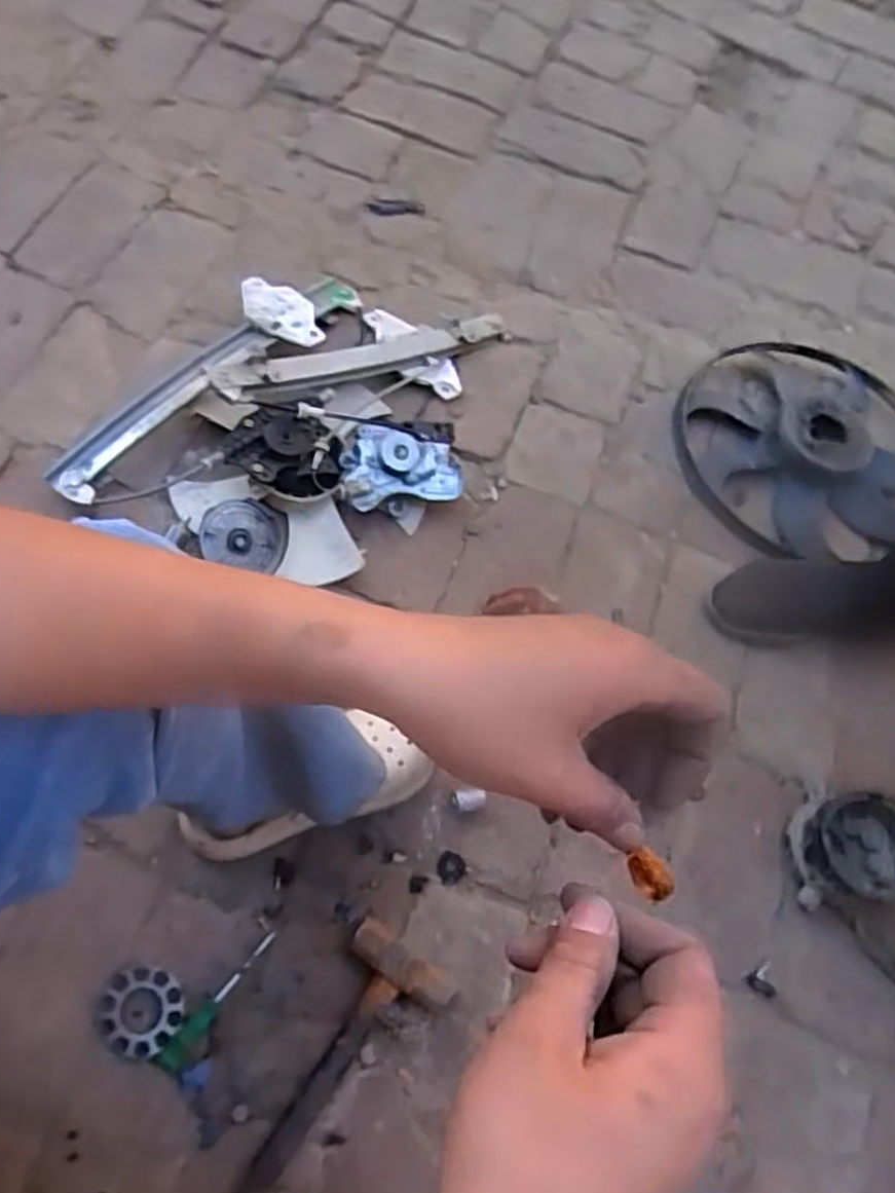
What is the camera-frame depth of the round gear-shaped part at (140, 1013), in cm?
74.2
